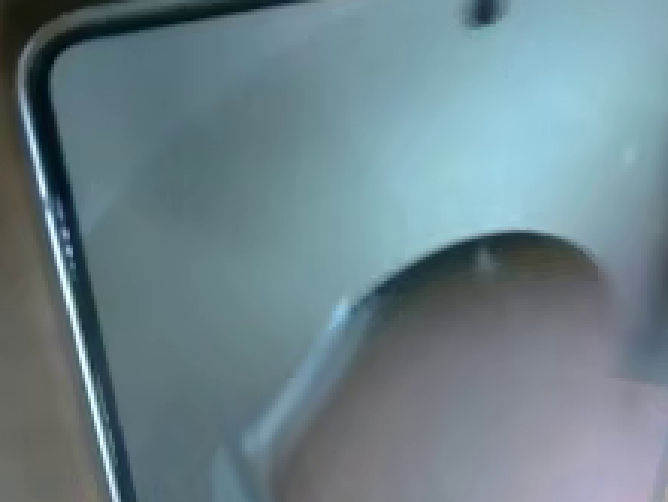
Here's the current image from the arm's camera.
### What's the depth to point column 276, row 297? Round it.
4 inches.

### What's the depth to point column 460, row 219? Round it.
4 inches.

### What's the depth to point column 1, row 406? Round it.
4 inches.

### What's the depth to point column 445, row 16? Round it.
3 inches.

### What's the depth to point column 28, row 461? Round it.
4 inches.

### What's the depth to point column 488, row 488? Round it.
5 inches.

